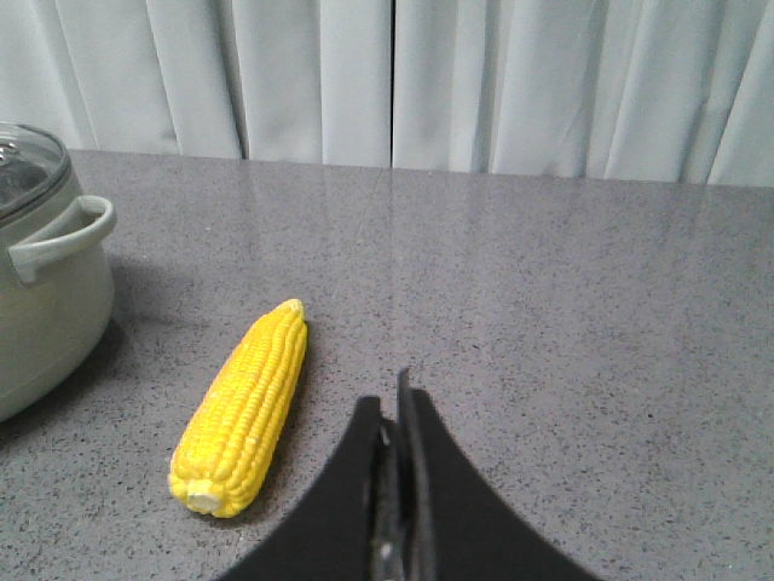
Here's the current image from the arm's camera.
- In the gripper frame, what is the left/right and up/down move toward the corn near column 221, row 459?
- It's 88 mm to the left and 126 mm down in the gripper's frame.
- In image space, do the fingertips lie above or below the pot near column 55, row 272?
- In the image, the fingertips are below the pot near column 55, row 272.
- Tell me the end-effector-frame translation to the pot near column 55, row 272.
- The fingertips will meet the pot near column 55, row 272 after a gripper-frame move of 205 mm to the left, 56 mm down and 245 mm forward.
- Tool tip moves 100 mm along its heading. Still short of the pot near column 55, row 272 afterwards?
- yep
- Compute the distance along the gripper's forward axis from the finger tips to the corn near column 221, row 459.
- 159 mm from the fingertips.
